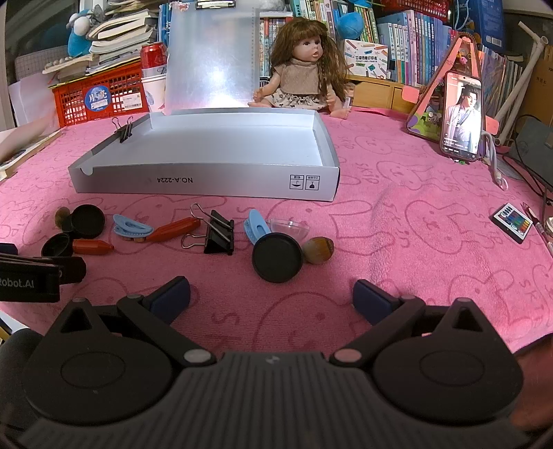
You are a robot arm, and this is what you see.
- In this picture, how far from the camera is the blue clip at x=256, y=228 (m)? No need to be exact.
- 0.19 m.
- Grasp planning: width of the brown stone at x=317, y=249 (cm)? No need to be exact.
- 2 cm.
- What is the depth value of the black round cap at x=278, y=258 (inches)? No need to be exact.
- 6 in.
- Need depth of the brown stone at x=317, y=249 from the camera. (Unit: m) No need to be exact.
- 0.17 m.
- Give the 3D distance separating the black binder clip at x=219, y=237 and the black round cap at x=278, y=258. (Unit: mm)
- 46 mm.
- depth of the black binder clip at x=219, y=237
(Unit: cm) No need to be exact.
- 18 cm.
